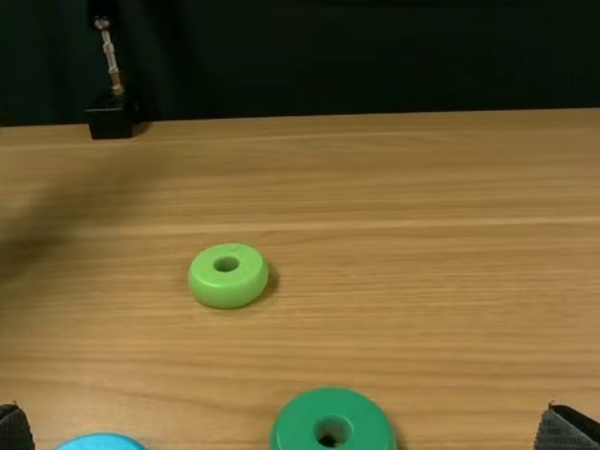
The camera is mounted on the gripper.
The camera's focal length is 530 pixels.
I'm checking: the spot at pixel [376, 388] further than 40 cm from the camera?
Nope.

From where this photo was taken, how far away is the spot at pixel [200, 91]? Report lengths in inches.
27.9 in.

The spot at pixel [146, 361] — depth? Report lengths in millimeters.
303 mm.

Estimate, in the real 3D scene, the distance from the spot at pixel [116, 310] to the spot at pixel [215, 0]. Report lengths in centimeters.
45.4 cm.

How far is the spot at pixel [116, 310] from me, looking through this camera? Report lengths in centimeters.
34.1 cm.

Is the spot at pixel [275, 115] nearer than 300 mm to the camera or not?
Nope.

